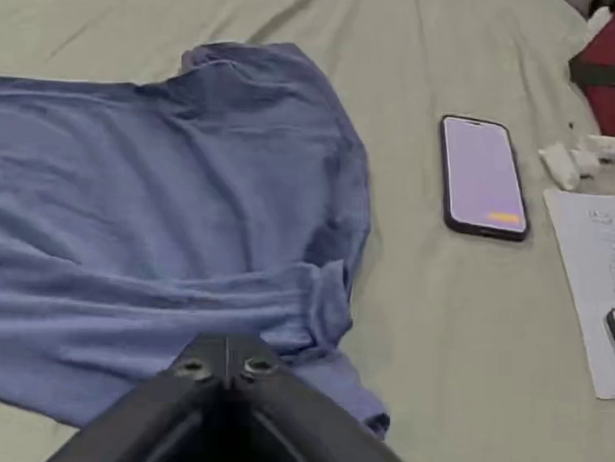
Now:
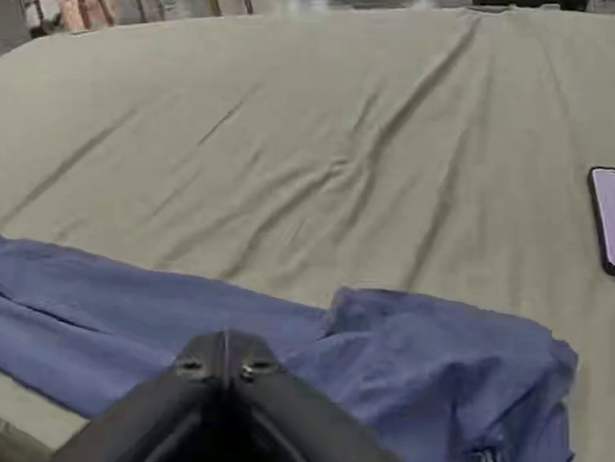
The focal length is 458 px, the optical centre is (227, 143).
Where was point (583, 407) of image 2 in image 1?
[410, 373]
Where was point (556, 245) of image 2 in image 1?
[396, 190]
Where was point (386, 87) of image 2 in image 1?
[240, 18]
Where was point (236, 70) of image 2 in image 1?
out of view
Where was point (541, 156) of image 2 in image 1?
[393, 98]
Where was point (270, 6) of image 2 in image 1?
out of view
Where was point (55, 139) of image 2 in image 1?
out of view
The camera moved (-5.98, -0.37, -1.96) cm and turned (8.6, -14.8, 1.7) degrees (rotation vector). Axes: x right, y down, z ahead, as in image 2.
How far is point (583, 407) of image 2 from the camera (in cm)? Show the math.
Same point in image 1: (410, 373)
Lens distortion: too large to triangulate
Depth ≈ 22.3 cm
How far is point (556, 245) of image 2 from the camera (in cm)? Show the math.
Same point in image 1: (396, 190)
Lens distortion: too large to triangulate
Depth ≈ 35.8 cm
